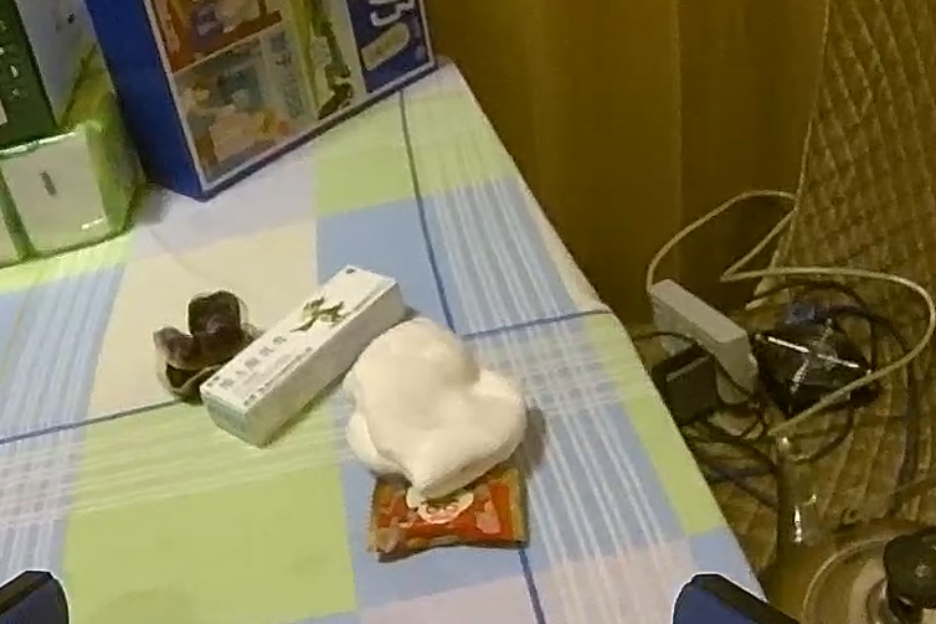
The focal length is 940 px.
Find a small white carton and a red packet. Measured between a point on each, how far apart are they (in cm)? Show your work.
Small white carton: at (308, 354), depth ≈ 50.6 cm
Red packet: at (487, 516), depth ≈ 41.0 cm
Offset across the image ≈ 11.2 cm
Depth offset = 50.6 − 41.0 = 9.6 cm
Straight-line distance = √(offset across the image² + depth offset²) = √(11.2² + 9.6²) = 14.8 cm
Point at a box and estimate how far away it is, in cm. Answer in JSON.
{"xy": [252, 13], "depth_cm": 69.2}
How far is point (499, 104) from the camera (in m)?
0.930
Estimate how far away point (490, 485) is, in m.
0.425
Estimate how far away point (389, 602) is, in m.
0.396
